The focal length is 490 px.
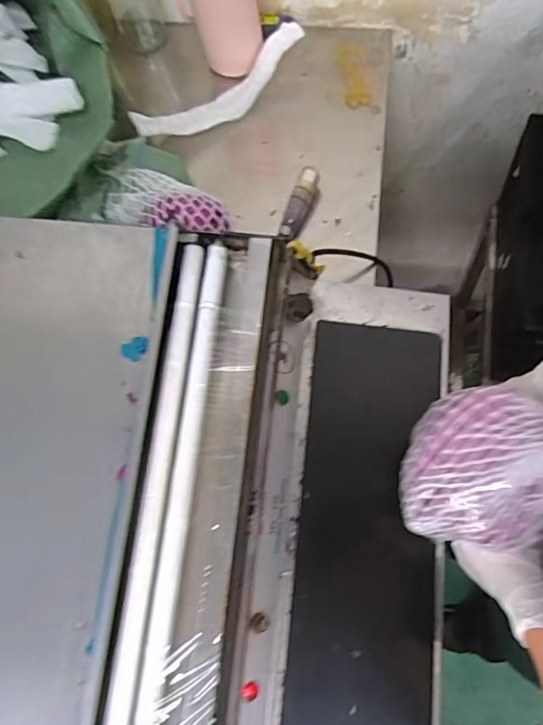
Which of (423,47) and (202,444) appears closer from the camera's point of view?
(202,444)

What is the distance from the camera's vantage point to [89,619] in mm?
350

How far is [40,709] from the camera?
1.084ft

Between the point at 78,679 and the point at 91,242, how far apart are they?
356 millimetres

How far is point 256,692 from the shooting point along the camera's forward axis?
35.1 centimetres

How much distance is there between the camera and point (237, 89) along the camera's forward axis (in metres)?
0.722

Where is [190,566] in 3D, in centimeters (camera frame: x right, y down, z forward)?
(-5.6, 15.6, 35.4)

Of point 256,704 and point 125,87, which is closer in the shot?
point 256,704

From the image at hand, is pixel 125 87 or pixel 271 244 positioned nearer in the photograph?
pixel 271 244

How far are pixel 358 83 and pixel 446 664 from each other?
1232 mm

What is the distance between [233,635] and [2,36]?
2.433 ft

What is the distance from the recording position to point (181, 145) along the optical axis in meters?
0.702

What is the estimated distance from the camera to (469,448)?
30.3 centimetres

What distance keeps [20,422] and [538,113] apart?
33.11 inches

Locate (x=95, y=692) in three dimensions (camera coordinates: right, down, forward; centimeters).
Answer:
(-11.9, 23.4, 32.7)

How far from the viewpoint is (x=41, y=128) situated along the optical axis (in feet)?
2.248

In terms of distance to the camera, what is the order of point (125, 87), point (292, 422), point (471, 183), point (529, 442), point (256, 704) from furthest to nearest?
point (471, 183) > point (125, 87) > point (292, 422) > point (256, 704) > point (529, 442)

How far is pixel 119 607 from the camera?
35.0cm

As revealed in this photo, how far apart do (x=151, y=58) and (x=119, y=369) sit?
54.1cm

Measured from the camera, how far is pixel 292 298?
18.75 inches

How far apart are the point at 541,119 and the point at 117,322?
2.434ft

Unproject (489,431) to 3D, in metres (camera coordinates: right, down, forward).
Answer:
(0.149, 0.050, 0.305)

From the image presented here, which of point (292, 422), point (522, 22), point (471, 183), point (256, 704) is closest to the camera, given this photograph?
point (256, 704)
